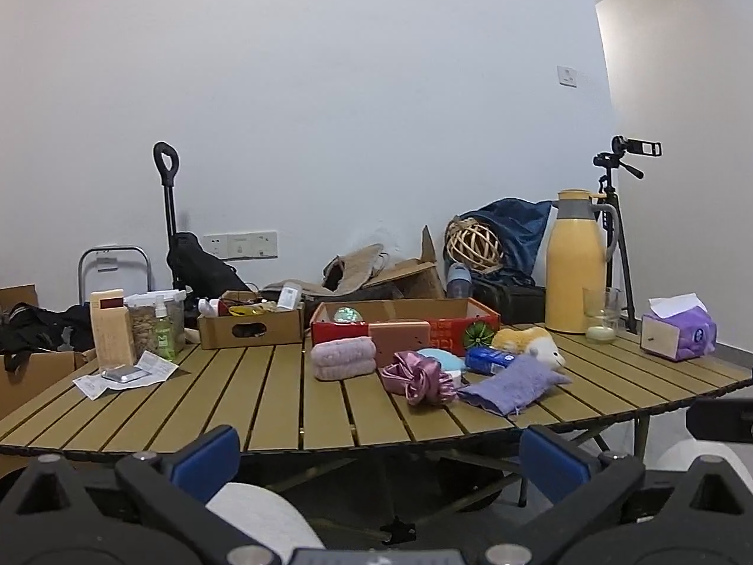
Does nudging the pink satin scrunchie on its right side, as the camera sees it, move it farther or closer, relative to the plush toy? Farther
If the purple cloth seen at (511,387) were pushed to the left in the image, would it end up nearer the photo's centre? Yes
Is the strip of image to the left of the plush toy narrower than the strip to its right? No
